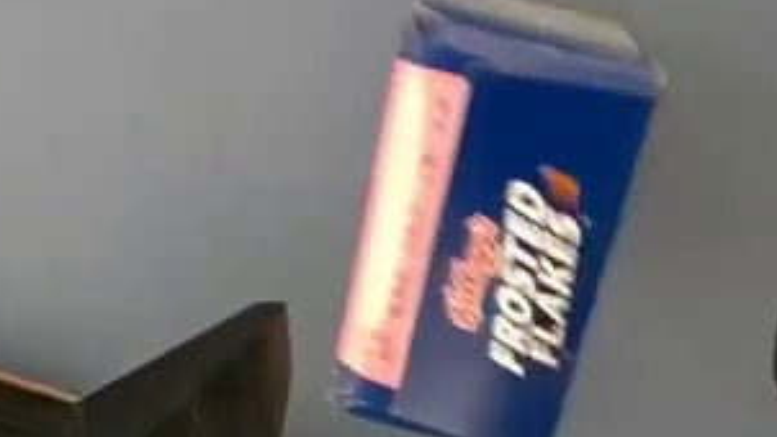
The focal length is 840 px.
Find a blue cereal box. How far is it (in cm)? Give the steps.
Pixel: (523, 83)
Edges: (371, 184), (604, 255)
Span in pixels = √((604 − 371)² + (255 − 184)²) = 244 px
Real span ≈ 4.0 cm
Depth = focal length × real span / span in pixels = 840 × 4.0 / 244 = 13.8 cm
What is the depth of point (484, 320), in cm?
13.9
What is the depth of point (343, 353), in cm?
14.8
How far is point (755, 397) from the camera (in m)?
0.271
